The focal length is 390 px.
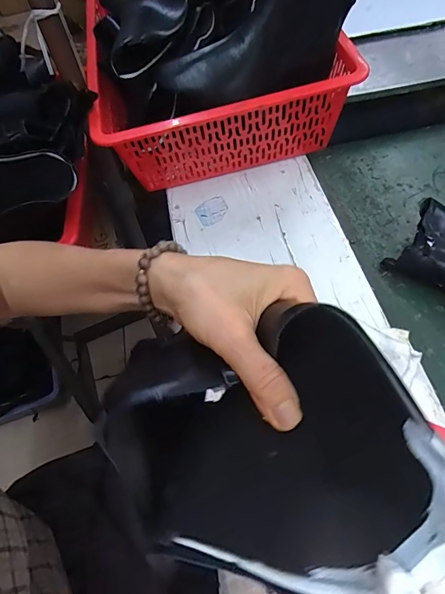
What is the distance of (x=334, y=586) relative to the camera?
0.20 metres

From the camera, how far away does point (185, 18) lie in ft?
1.64

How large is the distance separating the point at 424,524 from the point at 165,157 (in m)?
0.49

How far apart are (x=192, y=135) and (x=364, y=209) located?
29.3 centimetres

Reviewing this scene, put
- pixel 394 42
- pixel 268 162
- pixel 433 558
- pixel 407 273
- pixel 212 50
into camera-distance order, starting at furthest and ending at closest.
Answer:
pixel 394 42
pixel 268 162
pixel 407 273
pixel 212 50
pixel 433 558

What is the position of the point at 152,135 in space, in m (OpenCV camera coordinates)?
(-0.089, -0.205, 0.469)

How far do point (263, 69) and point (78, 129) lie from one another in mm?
263

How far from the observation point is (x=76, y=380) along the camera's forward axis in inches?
47.07

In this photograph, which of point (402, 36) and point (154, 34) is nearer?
point (154, 34)

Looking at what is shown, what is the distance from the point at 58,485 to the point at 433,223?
1.824 ft

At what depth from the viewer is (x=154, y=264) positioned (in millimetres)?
259

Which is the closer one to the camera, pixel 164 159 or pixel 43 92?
pixel 43 92

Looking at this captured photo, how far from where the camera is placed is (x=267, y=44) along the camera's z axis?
1.494 ft

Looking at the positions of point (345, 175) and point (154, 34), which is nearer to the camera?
point (154, 34)

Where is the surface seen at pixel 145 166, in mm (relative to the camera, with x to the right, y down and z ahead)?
(-113, -191, 547)

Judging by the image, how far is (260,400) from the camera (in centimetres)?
23.5

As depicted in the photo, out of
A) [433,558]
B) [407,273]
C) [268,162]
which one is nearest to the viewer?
[433,558]

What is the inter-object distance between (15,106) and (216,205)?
0.30 m

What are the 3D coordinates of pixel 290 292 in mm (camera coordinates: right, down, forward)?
(41, -4, 241)

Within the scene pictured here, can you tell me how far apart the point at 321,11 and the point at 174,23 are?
0.666 feet

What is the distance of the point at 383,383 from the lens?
0.27 metres

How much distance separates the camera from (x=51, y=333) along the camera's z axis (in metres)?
1.12

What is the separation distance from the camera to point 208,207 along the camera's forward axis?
22.95 inches
